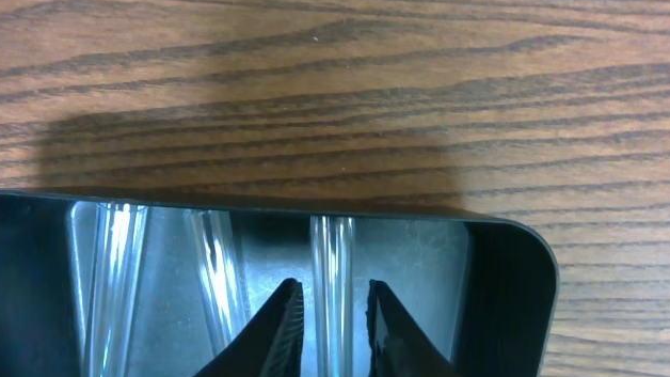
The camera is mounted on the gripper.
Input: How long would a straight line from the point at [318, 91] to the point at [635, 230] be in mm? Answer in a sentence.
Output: Going straight from the point at [318, 91] to the point at [635, 230] covers 151 mm.
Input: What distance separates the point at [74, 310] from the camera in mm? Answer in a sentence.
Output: The point at [74, 310] has a depth from the camera of 146 mm.
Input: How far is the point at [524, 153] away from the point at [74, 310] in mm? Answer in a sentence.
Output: The actual distance between the point at [524, 153] and the point at [74, 310] is close to 201 mm.
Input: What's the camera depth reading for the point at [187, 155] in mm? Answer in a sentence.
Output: From the lens, the point at [187, 155] is about 141 mm away.
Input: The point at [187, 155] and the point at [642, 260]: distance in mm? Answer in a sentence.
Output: The 3D distance between the point at [187, 155] and the point at [642, 260] comes to 204 mm.
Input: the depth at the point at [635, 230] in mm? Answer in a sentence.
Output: The point at [635, 230] appears at a camera distance of 152 mm.
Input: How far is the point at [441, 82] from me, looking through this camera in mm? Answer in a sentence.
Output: The distance between the lens and the point at [441, 82] is 139 mm.
